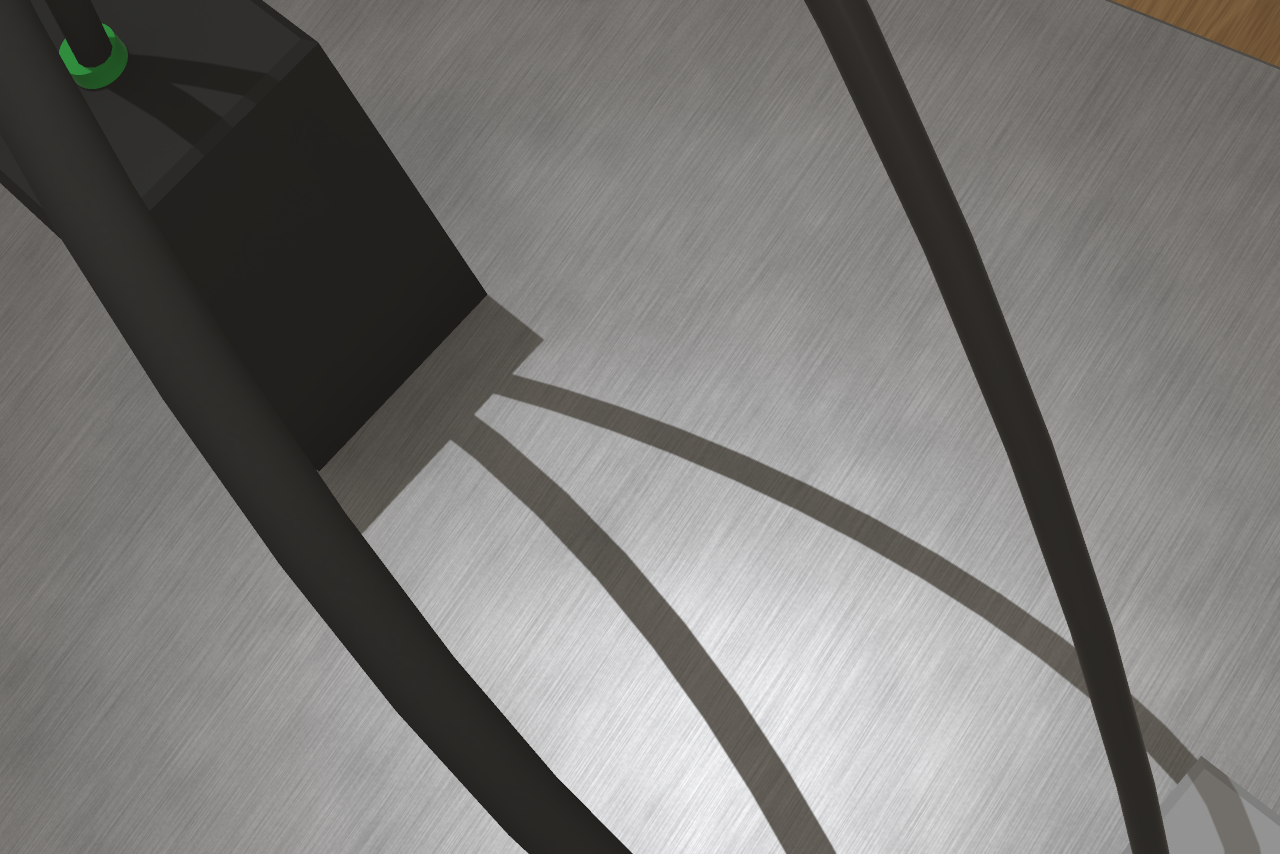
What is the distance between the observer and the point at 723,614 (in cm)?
38.3

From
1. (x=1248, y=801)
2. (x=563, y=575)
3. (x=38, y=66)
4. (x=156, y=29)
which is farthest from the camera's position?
(x=563, y=575)

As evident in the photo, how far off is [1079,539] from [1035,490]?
0.011 m

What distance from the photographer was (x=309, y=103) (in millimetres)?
336

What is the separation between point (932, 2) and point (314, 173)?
6.97 inches

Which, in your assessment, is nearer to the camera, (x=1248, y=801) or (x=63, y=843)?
(x=1248, y=801)

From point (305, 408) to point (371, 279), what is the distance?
3.6 cm

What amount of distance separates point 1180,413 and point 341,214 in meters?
0.194

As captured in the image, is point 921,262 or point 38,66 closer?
point 38,66

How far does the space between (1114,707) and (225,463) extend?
0.129m

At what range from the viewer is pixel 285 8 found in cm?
48.1

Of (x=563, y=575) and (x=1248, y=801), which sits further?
(x=563, y=575)

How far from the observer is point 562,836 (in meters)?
0.171

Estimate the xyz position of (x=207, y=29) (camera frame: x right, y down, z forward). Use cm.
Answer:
(-8.7, -8.0, 33.2)

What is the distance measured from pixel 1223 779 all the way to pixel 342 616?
21.4 centimetres

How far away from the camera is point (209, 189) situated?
32.9 cm

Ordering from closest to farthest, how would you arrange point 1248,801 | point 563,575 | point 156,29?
1. point 1248,801
2. point 156,29
3. point 563,575

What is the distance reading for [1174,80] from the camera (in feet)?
1.342

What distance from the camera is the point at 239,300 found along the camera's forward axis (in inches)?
14.02

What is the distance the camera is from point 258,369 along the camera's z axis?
0.375m

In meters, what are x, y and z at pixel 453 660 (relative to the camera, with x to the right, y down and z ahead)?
(-0.018, 0.023, 0.161)

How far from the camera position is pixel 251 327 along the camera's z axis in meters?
0.364

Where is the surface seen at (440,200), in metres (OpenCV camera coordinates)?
(-0.053, -0.061, 0.444)
